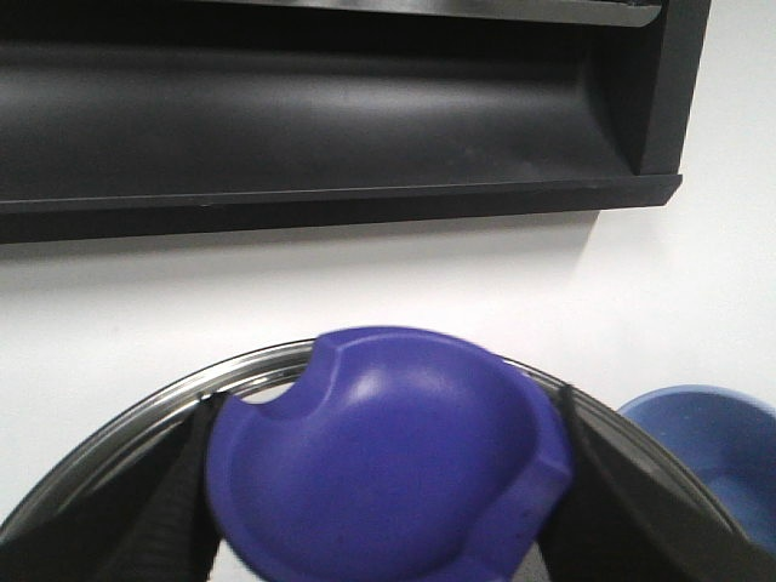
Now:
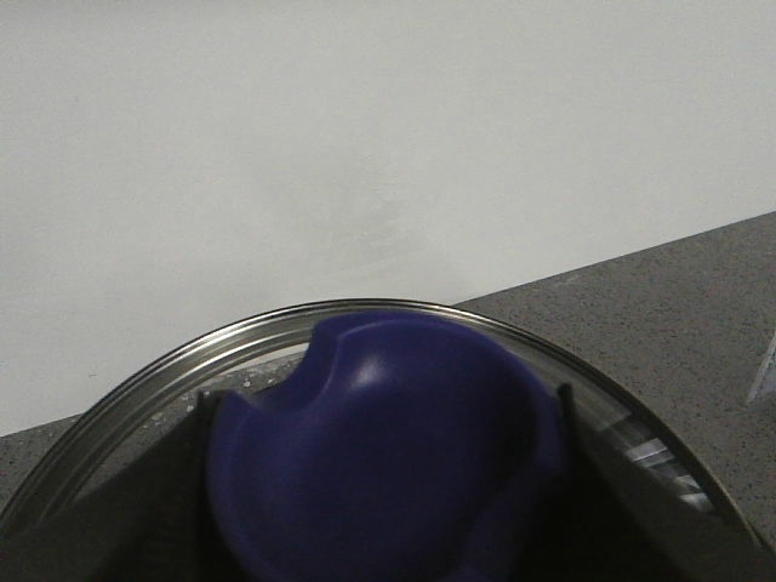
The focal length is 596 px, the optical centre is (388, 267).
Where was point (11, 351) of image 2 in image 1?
hidden
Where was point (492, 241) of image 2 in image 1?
hidden
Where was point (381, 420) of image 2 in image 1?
moved
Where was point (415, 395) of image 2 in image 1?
moved
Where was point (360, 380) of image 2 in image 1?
moved
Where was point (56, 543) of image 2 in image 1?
on the gripper
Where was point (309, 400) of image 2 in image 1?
on the gripper
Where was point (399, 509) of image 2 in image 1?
moved
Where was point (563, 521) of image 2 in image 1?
on the gripper
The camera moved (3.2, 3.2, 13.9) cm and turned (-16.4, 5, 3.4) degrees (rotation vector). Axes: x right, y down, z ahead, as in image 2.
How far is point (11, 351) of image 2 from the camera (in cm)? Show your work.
In image 1: hidden, so can't triangulate
Estimated depth ≈ 32.6 cm
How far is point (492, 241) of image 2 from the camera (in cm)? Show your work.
In image 1: hidden, so can't triangulate
Estimated depth ≈ 42.3 cm
